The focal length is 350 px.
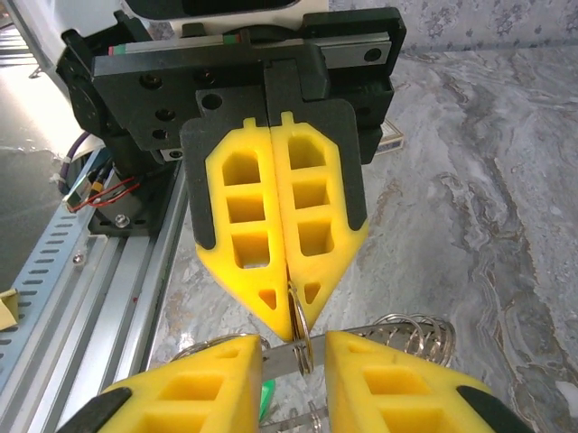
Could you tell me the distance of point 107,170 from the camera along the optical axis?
16.25 inches

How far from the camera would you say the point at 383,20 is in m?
0.119

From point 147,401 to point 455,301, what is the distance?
27.2 cm

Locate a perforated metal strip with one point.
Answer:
[363,332]

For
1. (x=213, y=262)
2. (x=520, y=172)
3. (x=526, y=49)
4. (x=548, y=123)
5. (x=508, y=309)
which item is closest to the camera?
(x=213, y=262)

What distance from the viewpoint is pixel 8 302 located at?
284 millimetres

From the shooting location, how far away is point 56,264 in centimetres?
32.2

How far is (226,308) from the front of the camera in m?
0.286

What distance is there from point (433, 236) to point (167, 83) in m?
0.281

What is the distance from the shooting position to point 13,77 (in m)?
0.581

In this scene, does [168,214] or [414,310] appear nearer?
[414,310]

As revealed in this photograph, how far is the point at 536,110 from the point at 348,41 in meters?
0.456

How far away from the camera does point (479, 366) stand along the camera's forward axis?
0.808 feet

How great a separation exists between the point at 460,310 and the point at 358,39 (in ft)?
0.762

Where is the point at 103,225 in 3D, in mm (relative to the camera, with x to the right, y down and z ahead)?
(-183, 9, 344)

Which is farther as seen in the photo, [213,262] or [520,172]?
[520,172]

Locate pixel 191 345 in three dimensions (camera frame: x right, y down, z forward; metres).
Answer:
(-0.075, 0.097, 0.264)

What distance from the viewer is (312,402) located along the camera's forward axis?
0.236 m
